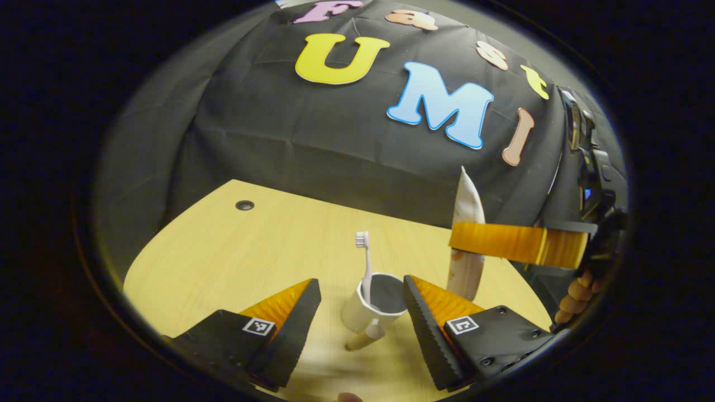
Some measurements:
depth of the cup at (372,313):
18.5cm
sensor-to-desk at (240,262) distance:
27.4cm
distance between the cup at (372,313) and the desk at (240,262):
26.2cm
the spot at (275,171) range from camera:
62.1cm
